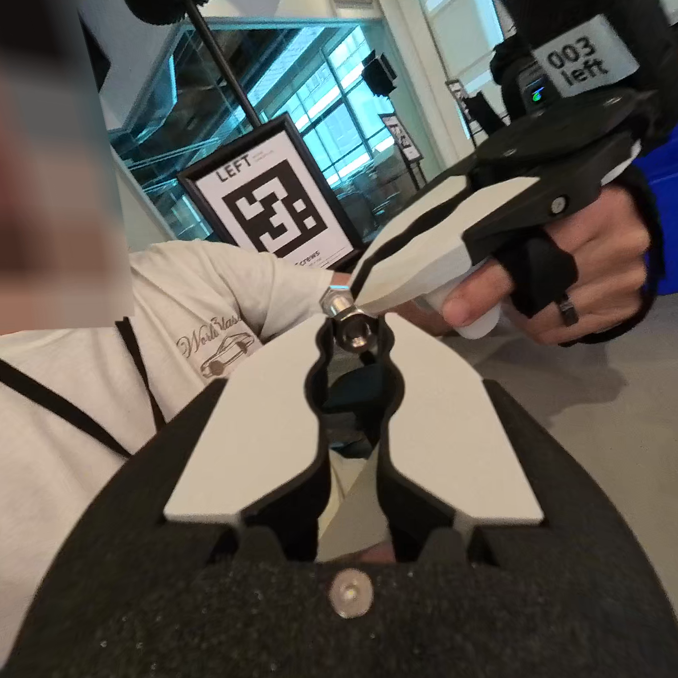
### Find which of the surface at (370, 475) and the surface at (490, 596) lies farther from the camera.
the surface at (370, 475)

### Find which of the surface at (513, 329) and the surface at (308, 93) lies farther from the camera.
the surface at (308, 93)

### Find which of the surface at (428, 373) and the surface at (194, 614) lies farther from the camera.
the surface at (428, 373)

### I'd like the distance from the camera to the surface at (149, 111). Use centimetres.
365.8 cm

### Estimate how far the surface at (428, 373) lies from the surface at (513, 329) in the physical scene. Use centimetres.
32.4 cm

